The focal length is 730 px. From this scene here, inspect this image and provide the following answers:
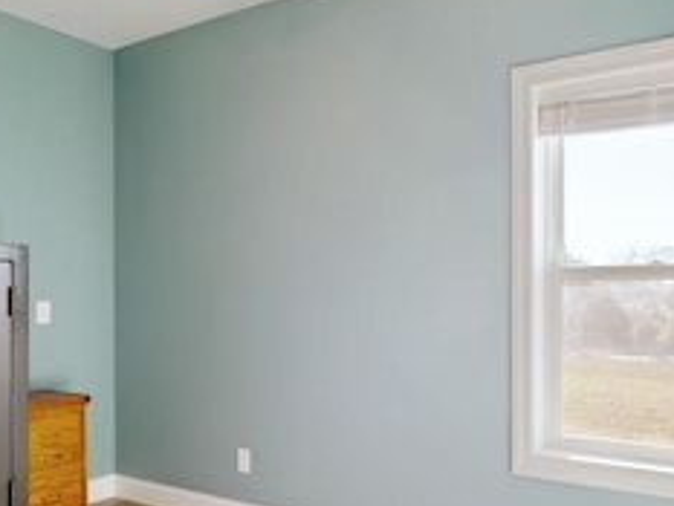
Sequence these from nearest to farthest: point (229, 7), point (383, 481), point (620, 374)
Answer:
1. point (620, 374)
2. point (383, 481)
3. point (229, 7)

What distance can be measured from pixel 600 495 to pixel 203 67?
2.79m

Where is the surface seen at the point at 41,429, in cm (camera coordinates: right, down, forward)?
(-138, 84, 346)

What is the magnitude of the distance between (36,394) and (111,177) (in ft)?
4.22

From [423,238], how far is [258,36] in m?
1.39

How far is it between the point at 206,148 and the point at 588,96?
1963 mm

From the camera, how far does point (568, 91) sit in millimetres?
2719

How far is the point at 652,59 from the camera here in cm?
249

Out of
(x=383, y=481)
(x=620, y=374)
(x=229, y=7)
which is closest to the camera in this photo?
(x=620, y=374)

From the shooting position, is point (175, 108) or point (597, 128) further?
point (175, 108)

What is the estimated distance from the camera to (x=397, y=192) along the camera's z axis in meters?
3.12

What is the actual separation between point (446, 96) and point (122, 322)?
2.29 m

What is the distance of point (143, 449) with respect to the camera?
400cm

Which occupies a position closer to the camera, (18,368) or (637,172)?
(637,172)

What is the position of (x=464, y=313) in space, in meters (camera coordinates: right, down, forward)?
(0.52, 0.25, 2.89)

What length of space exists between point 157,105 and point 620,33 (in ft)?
8.12

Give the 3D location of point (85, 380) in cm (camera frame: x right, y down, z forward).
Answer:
(-137, 72, 405)

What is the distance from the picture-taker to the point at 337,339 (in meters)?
3.28

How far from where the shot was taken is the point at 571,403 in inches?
106

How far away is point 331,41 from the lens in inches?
133

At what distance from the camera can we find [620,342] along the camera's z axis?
2.60 meters

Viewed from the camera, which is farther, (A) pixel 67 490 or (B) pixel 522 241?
(A) pixel 67 490

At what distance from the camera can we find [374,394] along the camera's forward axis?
3.14 m
